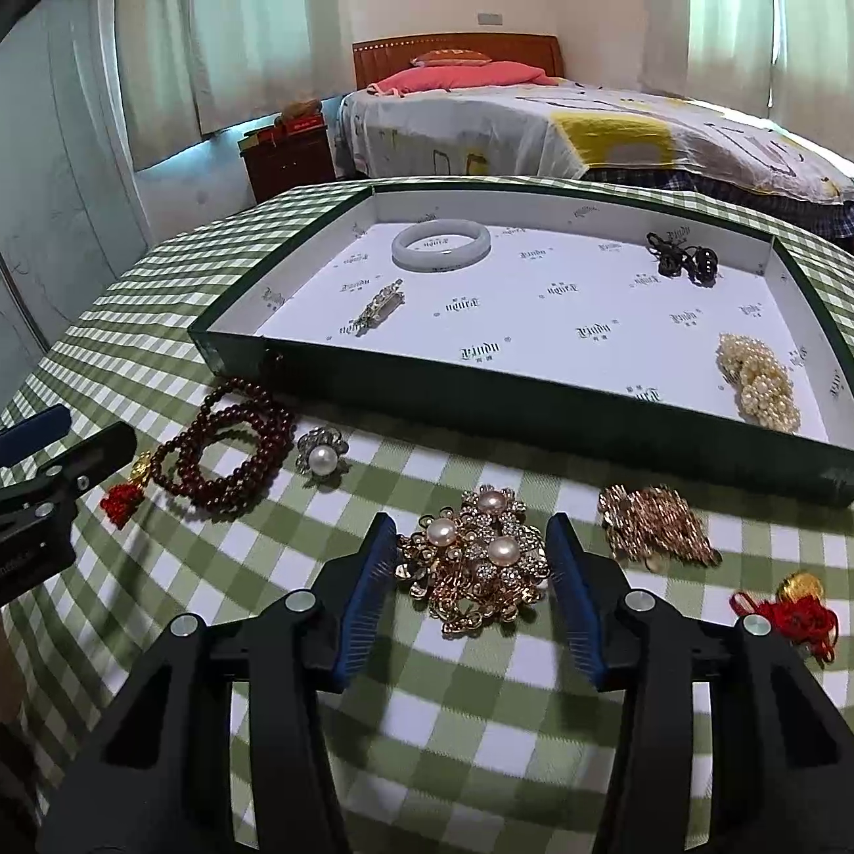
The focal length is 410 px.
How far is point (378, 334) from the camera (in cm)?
20.6
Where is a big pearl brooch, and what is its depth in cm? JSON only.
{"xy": [477, 564], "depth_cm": 11.7}
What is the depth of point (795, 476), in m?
0.115
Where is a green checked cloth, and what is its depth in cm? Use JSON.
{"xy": [463, 745], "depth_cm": 8.7}
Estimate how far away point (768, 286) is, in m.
0.224
